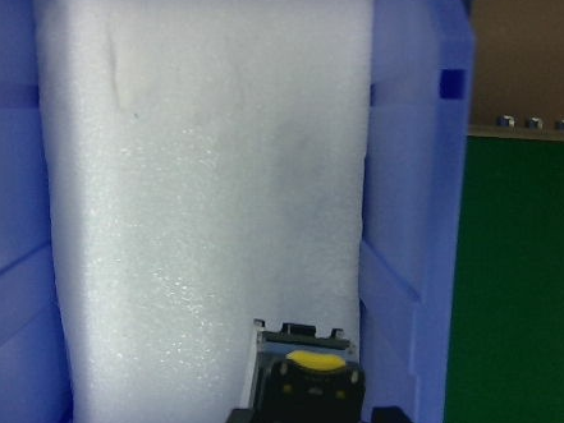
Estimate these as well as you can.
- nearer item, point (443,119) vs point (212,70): Point (443,119).
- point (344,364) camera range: 6.2 inches.
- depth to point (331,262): 12.6 inches.
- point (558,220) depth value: 11.3 inches.
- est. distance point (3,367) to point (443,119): 8.5 inches.
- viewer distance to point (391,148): 10.3 inches.
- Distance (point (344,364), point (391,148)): 5.1 inches.
